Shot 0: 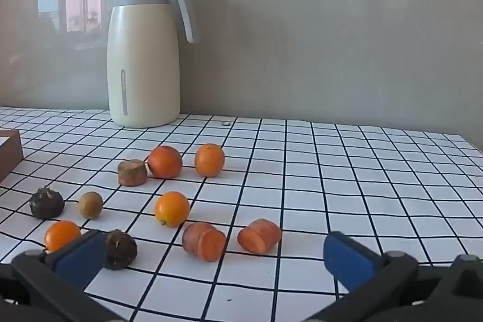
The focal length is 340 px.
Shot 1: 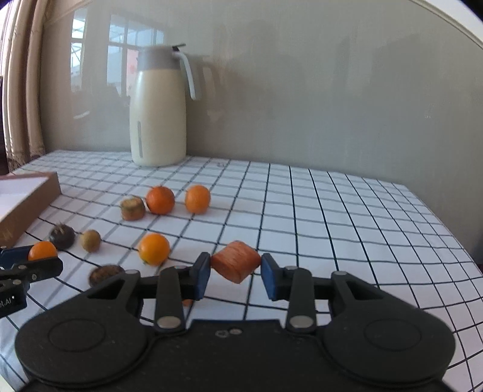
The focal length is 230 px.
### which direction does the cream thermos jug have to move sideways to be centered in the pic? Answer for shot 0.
right

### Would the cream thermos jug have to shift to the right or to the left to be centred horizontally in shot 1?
right

